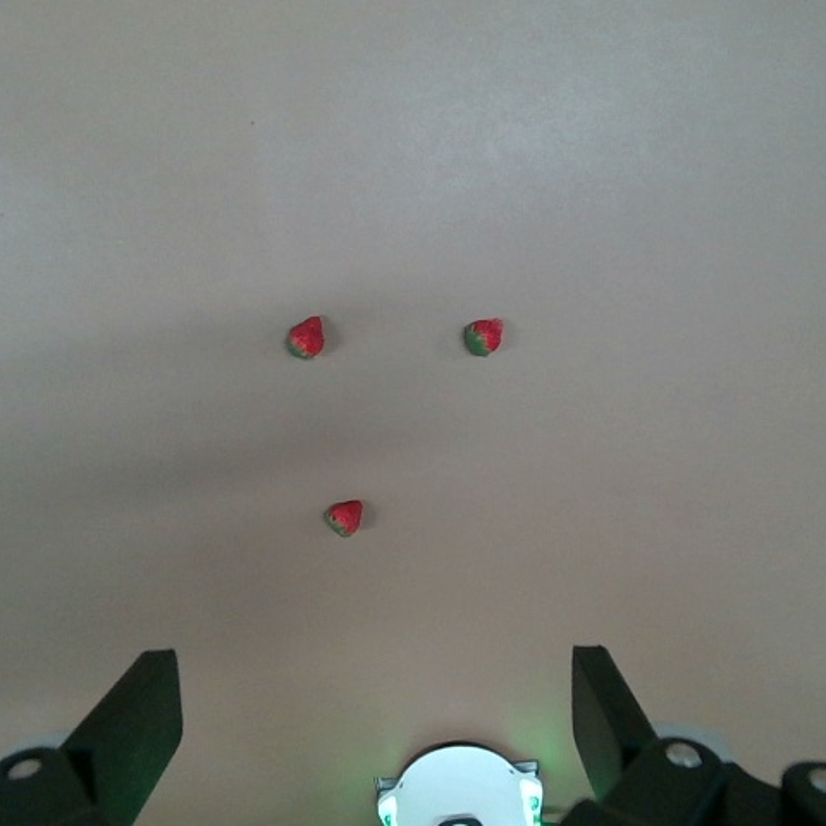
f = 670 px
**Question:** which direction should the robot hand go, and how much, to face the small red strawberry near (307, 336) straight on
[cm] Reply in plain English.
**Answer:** 8.5 centimetres to the left and 8.0 centimetres up.

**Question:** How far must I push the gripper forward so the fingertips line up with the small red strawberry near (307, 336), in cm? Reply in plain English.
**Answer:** The small red strawberry near (307, 336) is 43.5 centimetres ahead.

